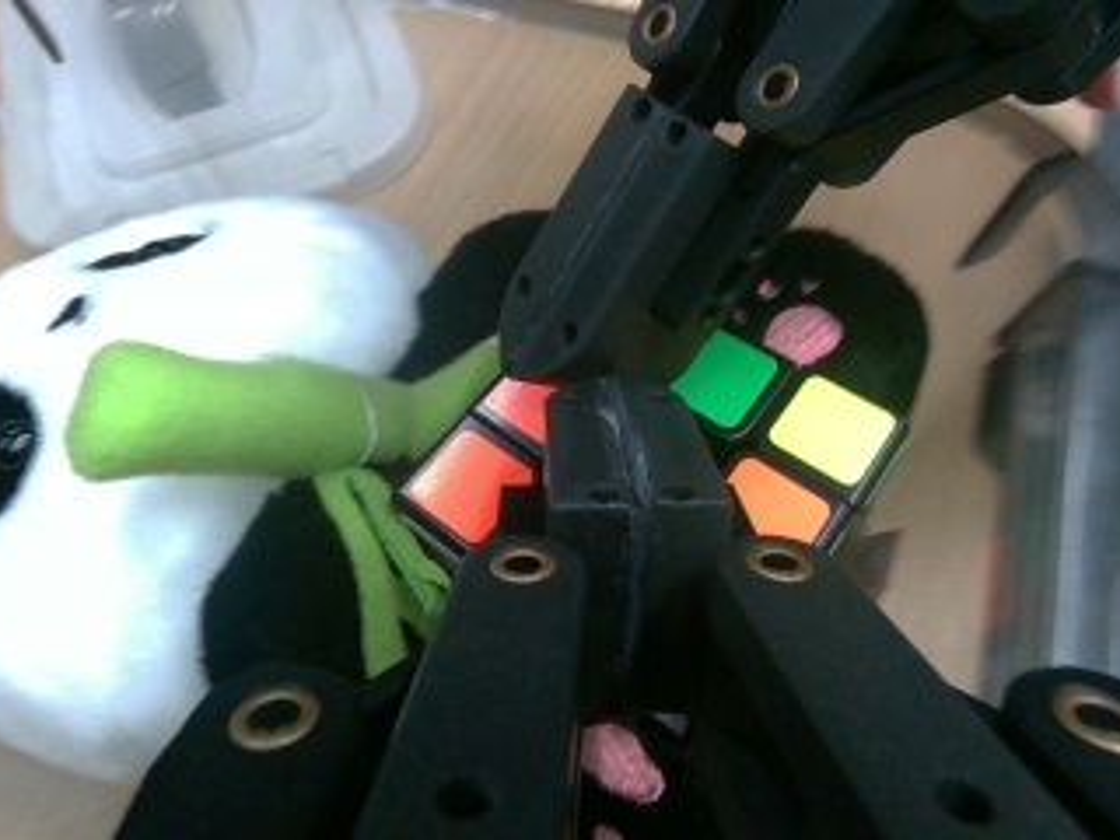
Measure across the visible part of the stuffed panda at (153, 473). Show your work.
Physical size ≈ 12.2 cm
Endpoints: (85, 771), (215, 204)
Apparent size = √((215 − 85)² + (771 − 204)²) = 582 px
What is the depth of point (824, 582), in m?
0.069
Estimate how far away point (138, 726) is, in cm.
13.4
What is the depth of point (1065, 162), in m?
0.119
